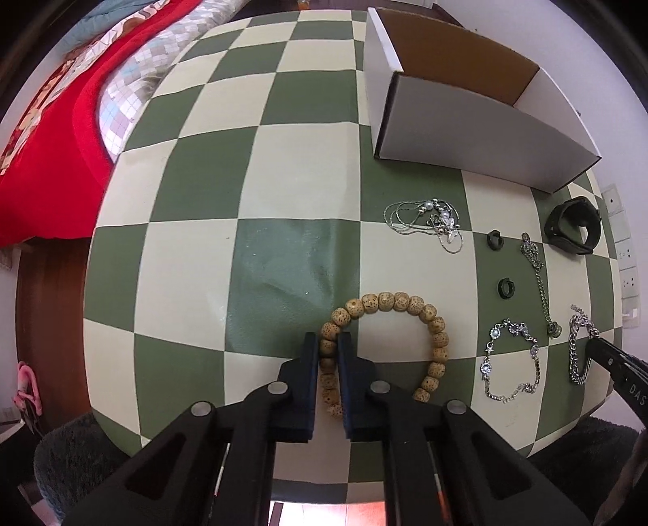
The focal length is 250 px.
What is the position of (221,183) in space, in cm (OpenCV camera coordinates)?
(-7.1, -6.2, 15.0)

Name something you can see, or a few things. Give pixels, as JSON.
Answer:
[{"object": "curb chain", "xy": [580, 347]}]

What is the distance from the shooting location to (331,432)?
0.394 ft

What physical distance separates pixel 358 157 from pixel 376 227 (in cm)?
5.2

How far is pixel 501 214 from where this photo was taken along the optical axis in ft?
0.472

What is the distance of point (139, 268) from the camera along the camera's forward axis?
14.0 centimetres

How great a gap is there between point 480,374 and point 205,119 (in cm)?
28.1

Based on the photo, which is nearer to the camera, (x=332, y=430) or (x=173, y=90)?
(x=332, y=430)

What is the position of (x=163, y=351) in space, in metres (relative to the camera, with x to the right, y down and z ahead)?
(-0.105, 0.050, 0.129)

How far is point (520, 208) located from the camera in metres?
0.145

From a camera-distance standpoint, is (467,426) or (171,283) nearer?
(467,426)

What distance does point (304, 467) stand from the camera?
0.115 meters

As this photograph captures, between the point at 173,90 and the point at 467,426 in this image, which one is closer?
the point at 467,426

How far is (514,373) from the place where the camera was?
123 millimetres

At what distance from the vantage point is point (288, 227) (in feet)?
0.469

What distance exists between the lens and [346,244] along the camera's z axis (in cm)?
14.1

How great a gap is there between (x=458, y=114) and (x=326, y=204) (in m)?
0.096

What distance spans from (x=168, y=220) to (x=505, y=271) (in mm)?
234
